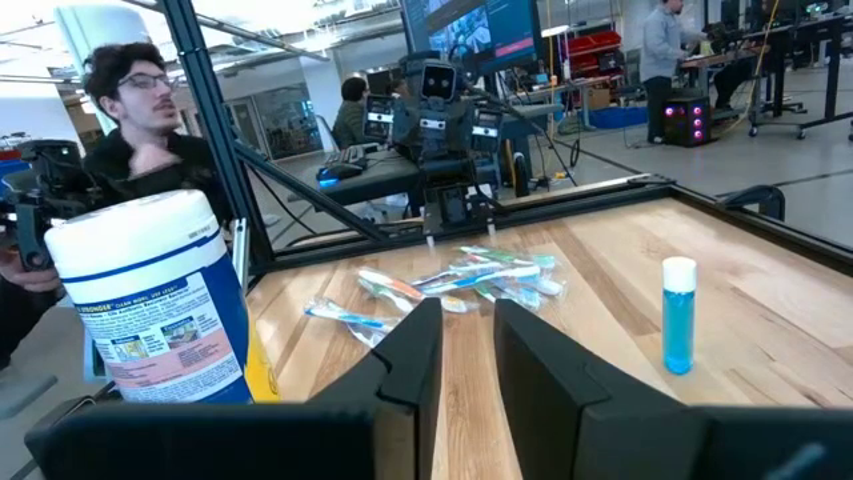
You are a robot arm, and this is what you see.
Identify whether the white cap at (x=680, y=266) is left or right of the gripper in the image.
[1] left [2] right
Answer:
2
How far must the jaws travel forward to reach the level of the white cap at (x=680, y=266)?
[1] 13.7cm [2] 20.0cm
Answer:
2
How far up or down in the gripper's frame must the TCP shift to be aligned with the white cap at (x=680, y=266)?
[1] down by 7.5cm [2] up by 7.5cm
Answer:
1
